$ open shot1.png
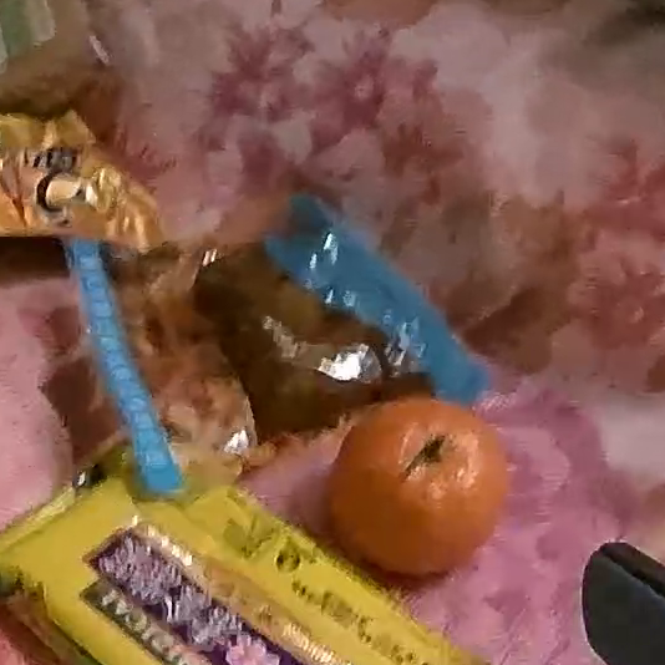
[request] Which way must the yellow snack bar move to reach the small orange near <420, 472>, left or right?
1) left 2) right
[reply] 2
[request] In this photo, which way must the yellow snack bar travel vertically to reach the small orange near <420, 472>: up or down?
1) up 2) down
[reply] 1
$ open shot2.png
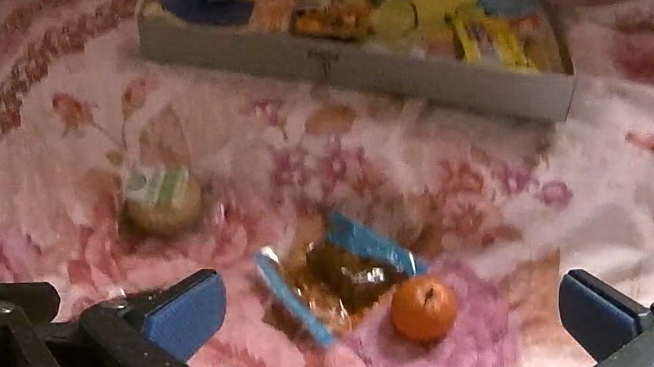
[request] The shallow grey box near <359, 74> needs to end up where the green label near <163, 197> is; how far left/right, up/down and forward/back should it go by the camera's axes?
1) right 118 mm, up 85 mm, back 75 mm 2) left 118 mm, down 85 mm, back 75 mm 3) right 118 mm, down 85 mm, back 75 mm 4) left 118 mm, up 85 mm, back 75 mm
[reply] 2
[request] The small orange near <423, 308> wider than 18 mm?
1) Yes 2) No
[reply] 1
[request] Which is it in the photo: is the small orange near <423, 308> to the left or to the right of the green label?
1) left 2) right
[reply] 2
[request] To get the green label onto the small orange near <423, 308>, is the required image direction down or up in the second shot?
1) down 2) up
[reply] 1
